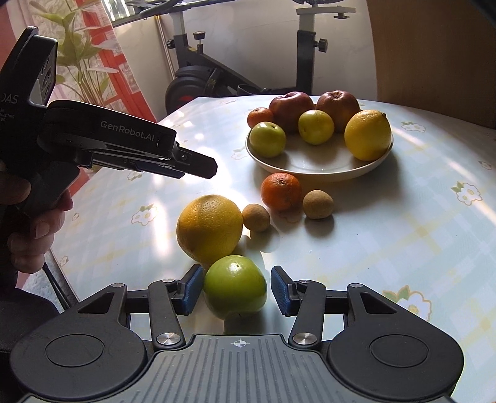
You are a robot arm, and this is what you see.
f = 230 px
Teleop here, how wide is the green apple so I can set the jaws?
4 cm
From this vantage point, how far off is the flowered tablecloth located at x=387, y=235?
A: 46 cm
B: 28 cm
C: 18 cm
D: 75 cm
C
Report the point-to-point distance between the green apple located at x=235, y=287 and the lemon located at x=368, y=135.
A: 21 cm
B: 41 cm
A
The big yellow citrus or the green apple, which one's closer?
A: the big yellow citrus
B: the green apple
B
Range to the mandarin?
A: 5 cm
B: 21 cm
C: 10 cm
B
